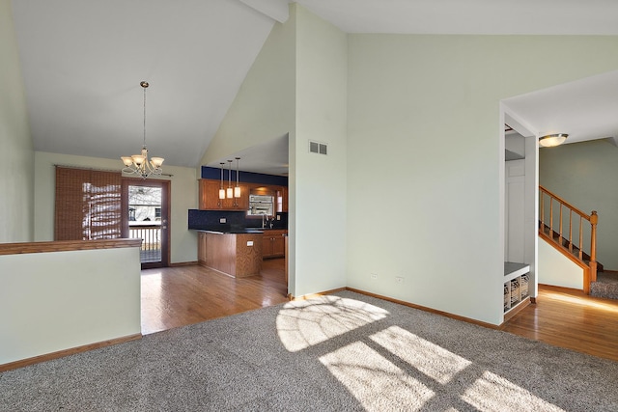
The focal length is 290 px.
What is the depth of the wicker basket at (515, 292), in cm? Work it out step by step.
Edges: (515, 278), (515, 303)
Real span ≈ 31.4 cm
Span in pixels = 303 − 278 = 25 px
Distance = focal length × real span / span in pixels = 290 × 31.4 / 25 = 364.2 cm
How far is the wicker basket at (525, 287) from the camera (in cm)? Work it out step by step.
Edges: (525, 273), (525, 297)
Real span ≈ 33.6 cm
Span in pixels = 297 − 273 = 24 px
Distance = focal length × real span / span in pixels = 290 × 33.6 / 24 = 406.0 cm
